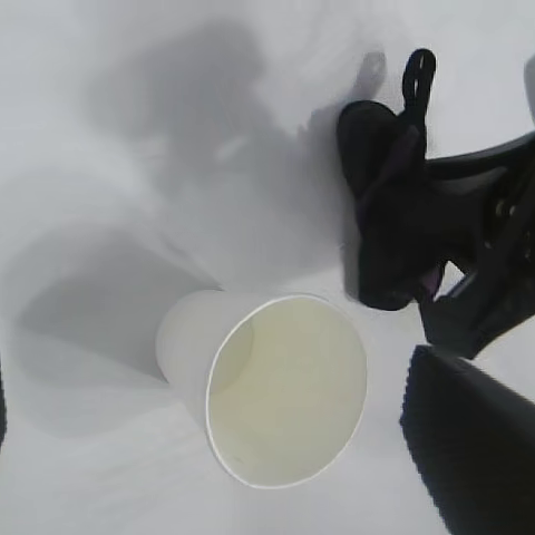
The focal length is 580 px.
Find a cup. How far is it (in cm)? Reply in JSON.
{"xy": [269, 372], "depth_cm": 26.7}
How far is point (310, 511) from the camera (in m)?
0.305
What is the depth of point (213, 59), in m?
0.263
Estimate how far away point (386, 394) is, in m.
0.322
